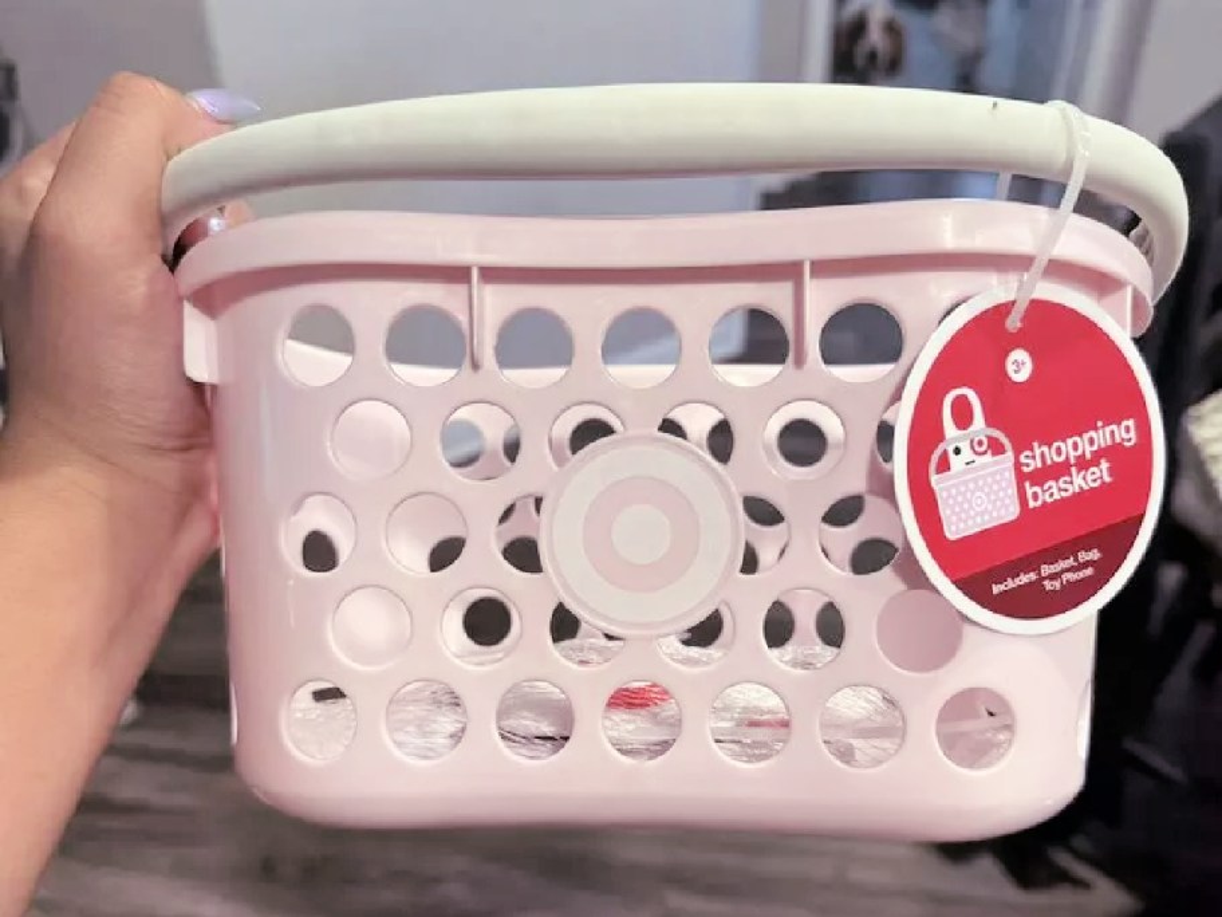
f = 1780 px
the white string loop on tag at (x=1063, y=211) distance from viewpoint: 36 centimetres
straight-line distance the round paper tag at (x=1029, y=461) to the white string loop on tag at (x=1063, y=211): 5 centimetres
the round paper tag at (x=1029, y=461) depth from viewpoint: 38 centimetres
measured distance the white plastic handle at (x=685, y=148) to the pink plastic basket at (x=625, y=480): 8 centimetres
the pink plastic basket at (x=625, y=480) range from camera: 39 centimetres
